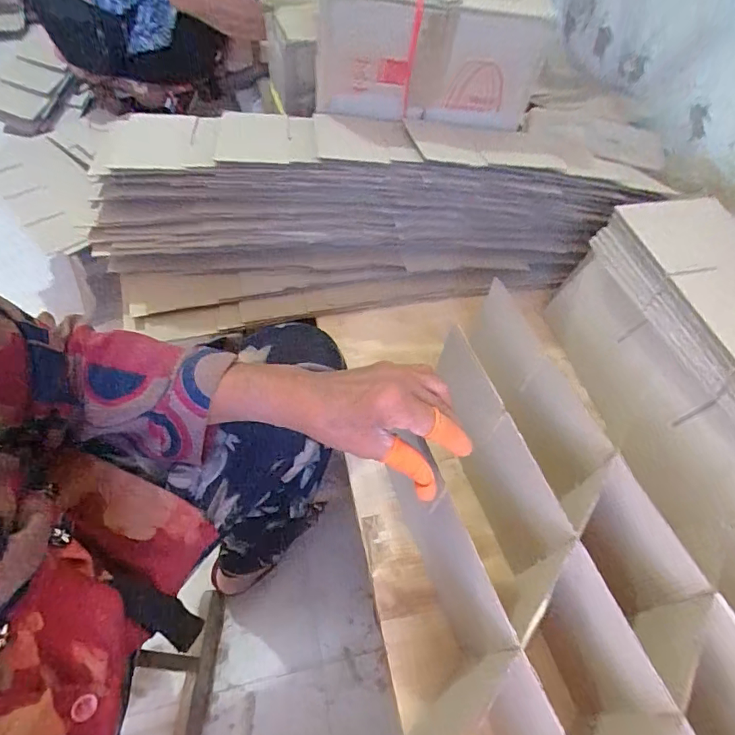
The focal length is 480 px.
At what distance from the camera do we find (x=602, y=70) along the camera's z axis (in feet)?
3.464

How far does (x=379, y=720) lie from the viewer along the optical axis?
65.4cm

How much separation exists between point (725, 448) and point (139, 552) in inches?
21.14

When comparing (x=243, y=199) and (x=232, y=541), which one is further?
(x=232, y=541)

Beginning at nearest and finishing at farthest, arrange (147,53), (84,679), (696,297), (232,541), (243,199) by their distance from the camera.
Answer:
(84,679) < (696,297) < (243,199) < (232,541) < (147,53)

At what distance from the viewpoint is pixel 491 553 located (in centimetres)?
48.7

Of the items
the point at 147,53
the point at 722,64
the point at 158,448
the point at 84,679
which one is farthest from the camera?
the point at 147,53

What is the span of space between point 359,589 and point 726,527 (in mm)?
501

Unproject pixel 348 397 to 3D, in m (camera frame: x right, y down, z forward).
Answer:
(-0.013, 0.021, 0.331)

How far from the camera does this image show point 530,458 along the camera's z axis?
42.1 centimetres

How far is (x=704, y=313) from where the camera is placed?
45.2 centimetres

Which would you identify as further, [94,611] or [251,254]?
[251,254]

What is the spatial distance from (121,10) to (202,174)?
22.06 inches

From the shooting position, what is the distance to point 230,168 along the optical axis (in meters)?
0.537

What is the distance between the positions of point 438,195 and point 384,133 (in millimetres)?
160

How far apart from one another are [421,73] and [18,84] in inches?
41.99

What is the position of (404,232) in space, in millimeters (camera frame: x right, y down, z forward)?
(47, -170, 606)

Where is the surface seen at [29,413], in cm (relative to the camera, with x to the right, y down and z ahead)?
(-23.2, 3.1, 32.9)

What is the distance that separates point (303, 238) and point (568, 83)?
2.692ft

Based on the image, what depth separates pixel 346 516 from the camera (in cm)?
81.0

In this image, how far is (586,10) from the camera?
105.1cm

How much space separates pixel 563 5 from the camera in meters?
1.046
